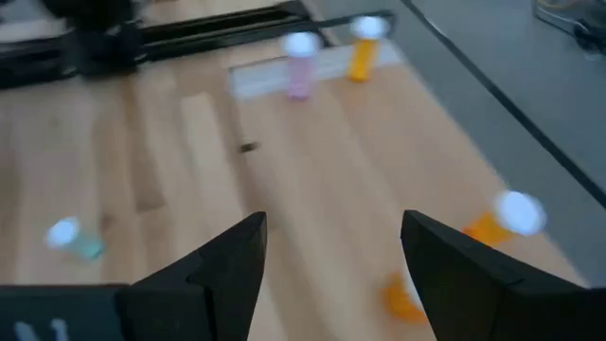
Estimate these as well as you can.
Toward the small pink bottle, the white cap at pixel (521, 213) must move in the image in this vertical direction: up.
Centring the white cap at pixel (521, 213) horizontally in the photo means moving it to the left.
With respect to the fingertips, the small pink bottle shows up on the left side of the frame.
